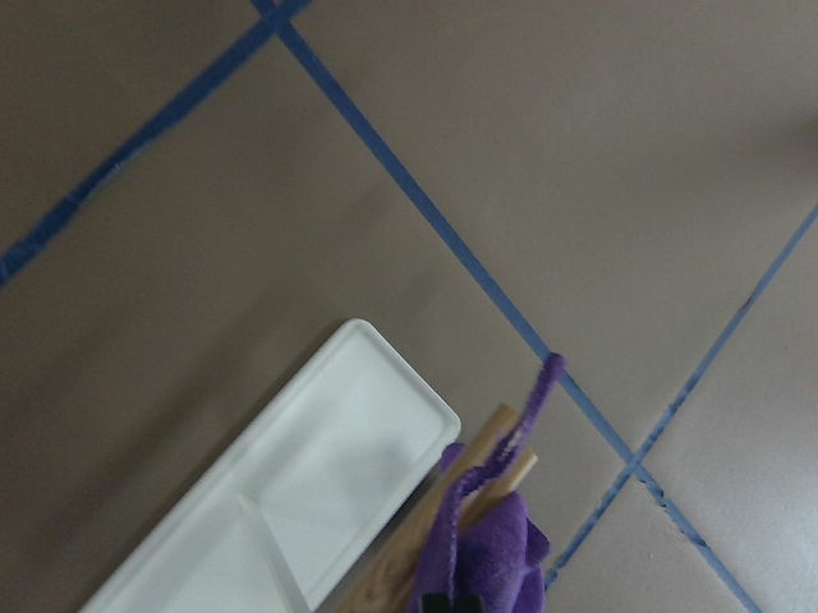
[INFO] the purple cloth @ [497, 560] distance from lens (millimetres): 179
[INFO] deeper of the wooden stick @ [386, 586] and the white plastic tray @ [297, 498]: white plastic tray
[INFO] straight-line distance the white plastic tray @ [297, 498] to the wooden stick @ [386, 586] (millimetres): 186
